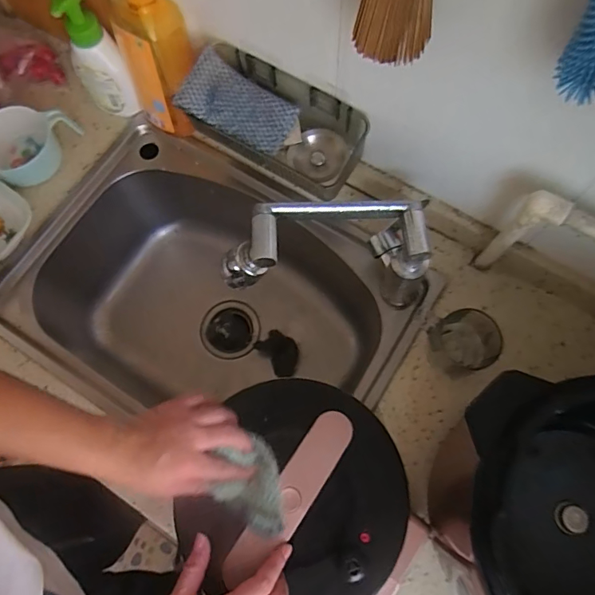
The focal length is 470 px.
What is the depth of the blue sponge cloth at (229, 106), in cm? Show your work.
Edge pixels: (187, 76), (284, 145)
Real size: about 16.0 cm
Size in the image = sqrt((284 - 187)^2 + (145 - 76)^2) = 119 px
Depth = focal length * real size / size in the image = 470 * 16.0 / 119 = 63.2 cm
